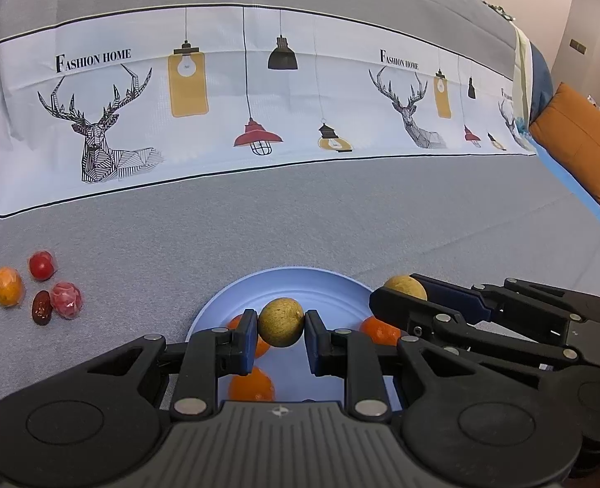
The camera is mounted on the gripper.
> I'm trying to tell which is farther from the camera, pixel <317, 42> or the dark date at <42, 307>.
Probably pixel <317, 42>.
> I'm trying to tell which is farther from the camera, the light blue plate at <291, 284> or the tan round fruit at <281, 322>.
Probably the light blue plate.
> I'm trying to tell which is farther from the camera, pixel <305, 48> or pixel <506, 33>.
Probably pixel <506, 33>.
